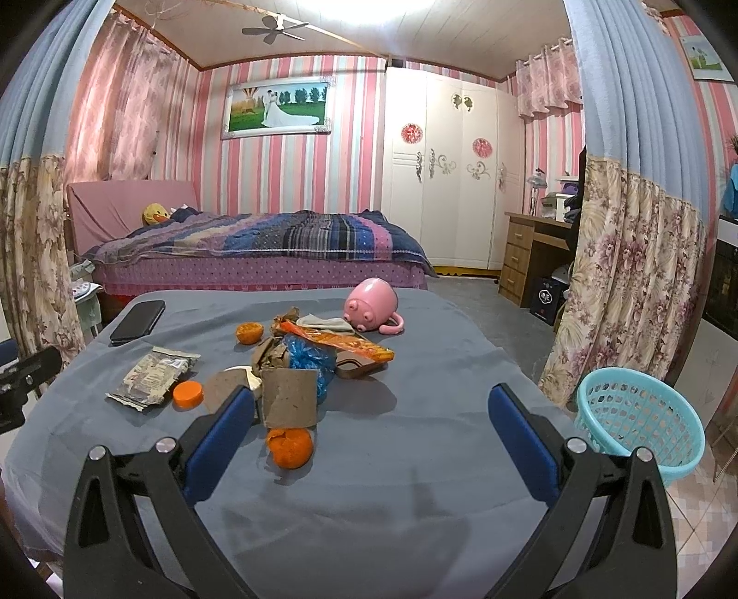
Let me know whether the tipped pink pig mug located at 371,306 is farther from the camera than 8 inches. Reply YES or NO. YES
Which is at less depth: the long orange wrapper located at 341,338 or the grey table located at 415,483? the grey table
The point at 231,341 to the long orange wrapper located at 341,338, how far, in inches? 7.7 inches
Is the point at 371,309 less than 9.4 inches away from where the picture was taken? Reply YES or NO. NO
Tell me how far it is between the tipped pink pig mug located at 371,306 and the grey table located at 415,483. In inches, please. 11.4 inches
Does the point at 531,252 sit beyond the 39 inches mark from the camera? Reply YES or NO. YES
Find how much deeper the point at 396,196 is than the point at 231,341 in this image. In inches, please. 85.7 inches
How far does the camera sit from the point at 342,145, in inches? 114.1 inches
